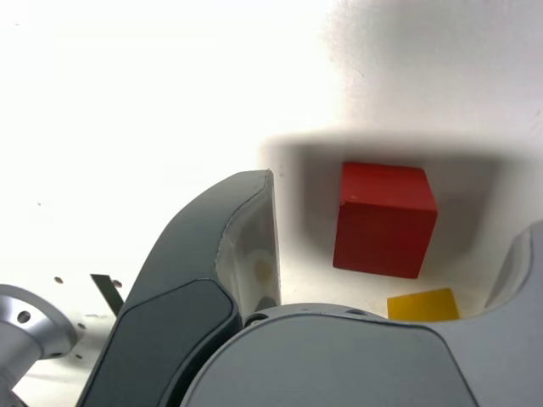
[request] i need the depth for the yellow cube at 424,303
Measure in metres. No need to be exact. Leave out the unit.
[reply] 0.21
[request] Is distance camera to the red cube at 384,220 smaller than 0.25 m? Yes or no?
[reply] Yes
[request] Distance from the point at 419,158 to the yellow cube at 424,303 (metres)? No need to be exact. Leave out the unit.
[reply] 0.10
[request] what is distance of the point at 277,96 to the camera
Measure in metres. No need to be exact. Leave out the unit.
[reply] 0.16
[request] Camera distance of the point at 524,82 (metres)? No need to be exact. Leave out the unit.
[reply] 0.14
